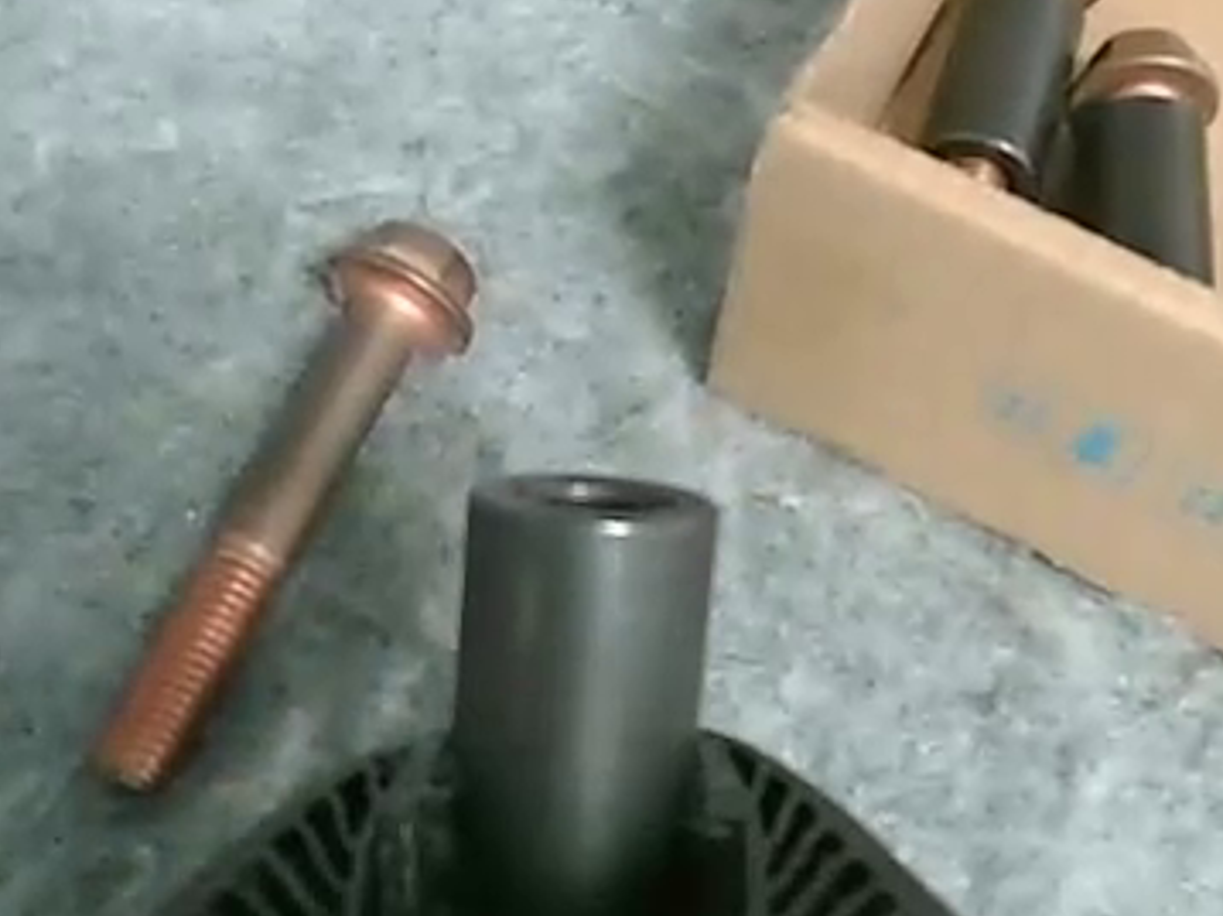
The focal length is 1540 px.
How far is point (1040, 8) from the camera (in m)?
0.215
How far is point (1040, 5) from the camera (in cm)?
21.6
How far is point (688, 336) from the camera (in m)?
0.203
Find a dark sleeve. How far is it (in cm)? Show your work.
Position in the image: (582, 675)
Endpoints: (456, 722), (695, 739)
Size in the image = sqrt((695 - 456)^2 + (739 - 722)^2) = 240 px
Actual size ≈ 1.9 cm
Depth = focal length * actual size / size in the image = 1540 * 1.9 / 240 = 12.2 cm
